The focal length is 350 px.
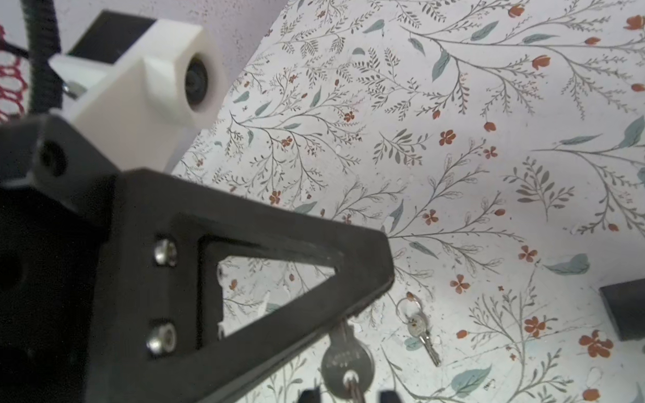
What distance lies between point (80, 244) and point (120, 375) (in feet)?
0.108

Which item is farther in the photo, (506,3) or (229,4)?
(229,4)

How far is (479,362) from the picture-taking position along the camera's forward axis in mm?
240

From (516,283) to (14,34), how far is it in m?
0.627

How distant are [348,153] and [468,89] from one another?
0.453 ft

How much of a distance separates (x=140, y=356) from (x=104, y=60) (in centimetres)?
10.1

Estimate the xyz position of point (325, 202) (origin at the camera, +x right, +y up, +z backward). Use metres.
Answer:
(0.005, -0.002, -0.382)

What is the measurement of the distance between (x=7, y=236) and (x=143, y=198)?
29 mm

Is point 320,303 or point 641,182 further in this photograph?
point 641,182

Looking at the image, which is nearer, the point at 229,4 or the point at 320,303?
the point at 320,303

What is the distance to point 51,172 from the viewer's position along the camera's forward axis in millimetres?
84

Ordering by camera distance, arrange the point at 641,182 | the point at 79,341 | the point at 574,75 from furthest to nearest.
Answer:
the point at 574,75
the point at 641,182
the point at 79,341

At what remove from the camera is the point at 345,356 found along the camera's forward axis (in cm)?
9.5

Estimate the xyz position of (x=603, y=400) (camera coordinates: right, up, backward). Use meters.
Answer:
(0.172, -0.114, -0.196)

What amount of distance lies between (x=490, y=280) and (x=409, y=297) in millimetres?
65

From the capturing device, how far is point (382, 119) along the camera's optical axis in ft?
1.274

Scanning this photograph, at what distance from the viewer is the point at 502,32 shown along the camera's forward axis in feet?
1.152

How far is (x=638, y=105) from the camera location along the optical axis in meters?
0.253

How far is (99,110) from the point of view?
12.3 cm

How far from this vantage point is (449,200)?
305 mm

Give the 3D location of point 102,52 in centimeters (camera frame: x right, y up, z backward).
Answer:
(-7.9, 5.0, -13.5)

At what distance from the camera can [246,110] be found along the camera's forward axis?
0.541 metres

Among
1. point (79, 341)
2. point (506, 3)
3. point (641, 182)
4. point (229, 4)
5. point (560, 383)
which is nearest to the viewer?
point (79, 341)
